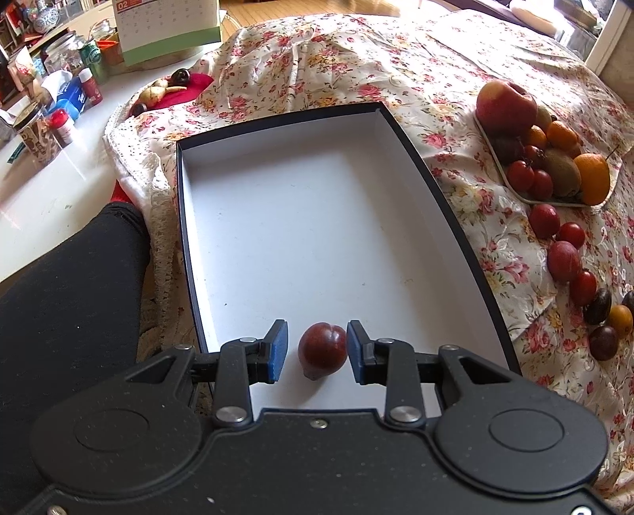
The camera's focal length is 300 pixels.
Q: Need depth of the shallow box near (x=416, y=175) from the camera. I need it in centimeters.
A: Around 25.5cm
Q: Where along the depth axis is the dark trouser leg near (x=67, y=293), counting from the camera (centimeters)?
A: Around 13.4cm
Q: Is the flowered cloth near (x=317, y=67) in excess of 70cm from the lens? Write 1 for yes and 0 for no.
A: 0
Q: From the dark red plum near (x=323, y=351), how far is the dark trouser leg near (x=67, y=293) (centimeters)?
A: Around 17.4cm
